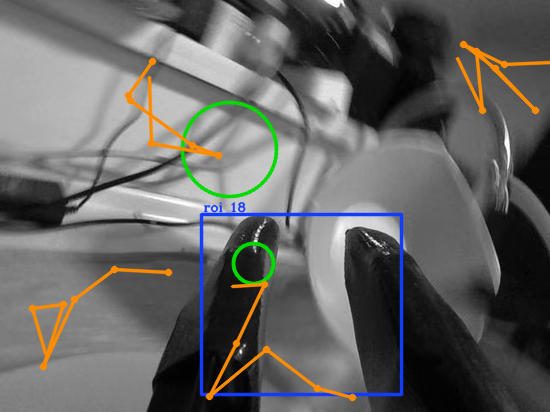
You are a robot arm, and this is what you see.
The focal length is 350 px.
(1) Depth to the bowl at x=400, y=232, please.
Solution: 26.0 centimeters
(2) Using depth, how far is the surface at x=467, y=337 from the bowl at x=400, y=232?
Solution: 20.9 centimeters
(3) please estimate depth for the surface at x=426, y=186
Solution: 25.6 centimeters
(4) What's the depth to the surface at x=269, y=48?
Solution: 45.1 centimeters
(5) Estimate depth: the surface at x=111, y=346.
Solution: 27.3 centimeters
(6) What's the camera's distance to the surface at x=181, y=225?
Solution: 49.7 centimeters
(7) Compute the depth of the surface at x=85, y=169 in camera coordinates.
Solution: 41.6 centimeters
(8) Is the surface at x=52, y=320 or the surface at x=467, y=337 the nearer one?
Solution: The surface at x=467, y=337
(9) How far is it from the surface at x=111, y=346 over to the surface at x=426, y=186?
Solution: 27.4 centimeters
